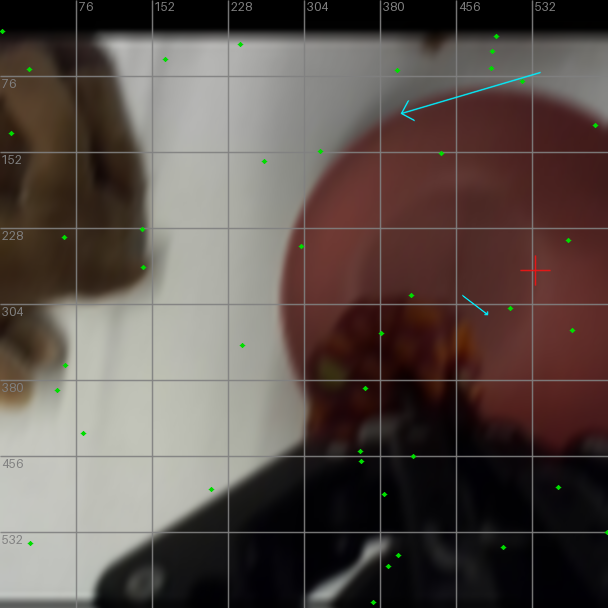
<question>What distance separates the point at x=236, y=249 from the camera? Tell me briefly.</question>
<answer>The camera is 29.5 cm from the point at x=236, y=249.</answer>
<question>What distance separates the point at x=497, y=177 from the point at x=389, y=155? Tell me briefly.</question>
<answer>I'd say 6.3 cm.</answer>
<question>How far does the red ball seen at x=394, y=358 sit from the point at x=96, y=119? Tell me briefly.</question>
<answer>approx 19.5 cm</answer>
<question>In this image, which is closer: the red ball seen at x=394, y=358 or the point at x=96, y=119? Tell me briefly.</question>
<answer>The red ball seen at x=394, y=358.</answer>
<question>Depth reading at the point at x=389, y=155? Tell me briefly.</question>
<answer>I'd estimate 24.8 cm.</answer>
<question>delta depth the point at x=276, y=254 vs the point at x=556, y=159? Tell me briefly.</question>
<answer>It's 4.9 cm farther away.</answer>
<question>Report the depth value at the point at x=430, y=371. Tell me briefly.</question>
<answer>About 14.5 cm from the camera.</answer>
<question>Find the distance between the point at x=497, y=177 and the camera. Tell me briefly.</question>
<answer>The point at x=497, y=177 sits about 27.1 cm away.</answer>
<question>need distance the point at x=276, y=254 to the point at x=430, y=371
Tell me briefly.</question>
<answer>They're about 16.4 cm apart.</answer>
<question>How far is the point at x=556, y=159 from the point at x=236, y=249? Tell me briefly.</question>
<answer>The distance is about 16.3 cm.</answer>
